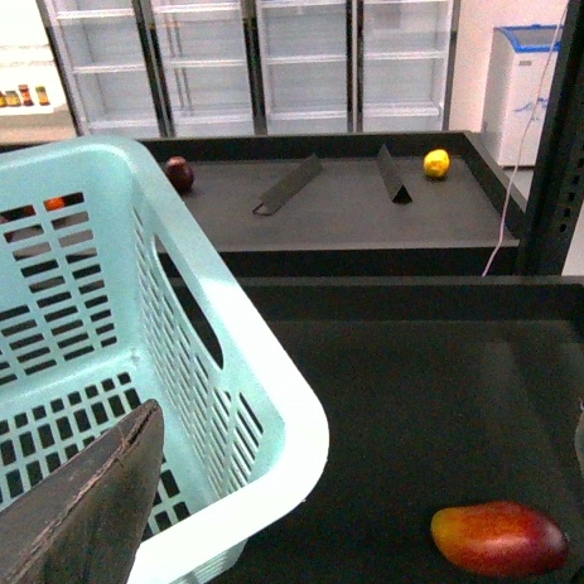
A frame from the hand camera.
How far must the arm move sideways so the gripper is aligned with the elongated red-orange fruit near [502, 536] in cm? Right by 15.2 cm.
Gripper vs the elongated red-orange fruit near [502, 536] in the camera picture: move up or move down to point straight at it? Down.
